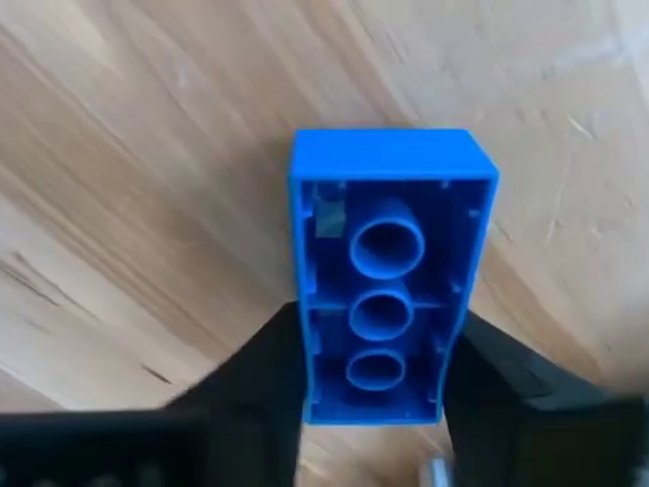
need distance the surface at column 300, row 41 to the surface at column 204, row 326
Reply in plain English.
Answer:
Best guess: 0.079 m.
What's the z-distance of the blue block near column 383, row 271 from the camera? Reply in plain English.
Answer:
It's about 0.077 m away.
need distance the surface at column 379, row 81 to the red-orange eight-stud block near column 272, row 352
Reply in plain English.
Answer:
This image doesn't seem to have a red-orange eight-stud block in it.
